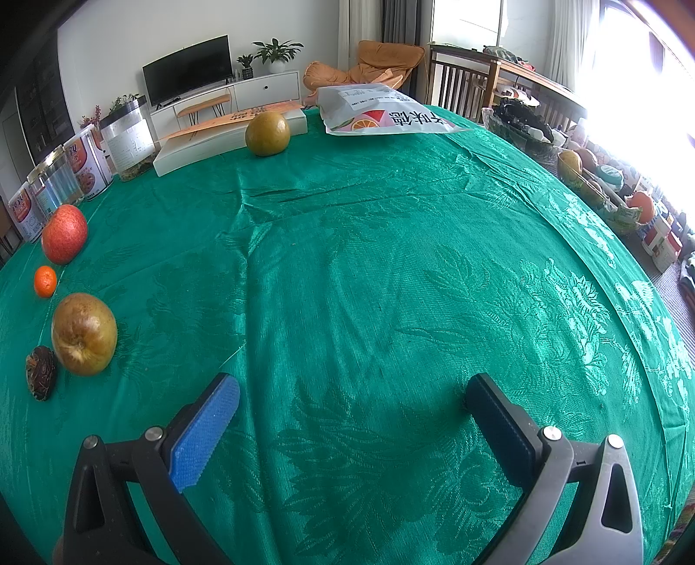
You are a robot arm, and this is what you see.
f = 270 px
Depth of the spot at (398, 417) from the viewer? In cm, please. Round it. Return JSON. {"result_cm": 11}
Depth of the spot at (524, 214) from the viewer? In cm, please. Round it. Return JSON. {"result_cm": 19}
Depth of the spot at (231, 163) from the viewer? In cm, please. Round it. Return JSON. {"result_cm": 25}
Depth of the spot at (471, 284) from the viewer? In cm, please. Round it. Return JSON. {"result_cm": 15}
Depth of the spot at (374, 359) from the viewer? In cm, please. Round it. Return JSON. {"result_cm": 12}
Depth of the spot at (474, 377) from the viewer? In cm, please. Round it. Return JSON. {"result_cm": 10}
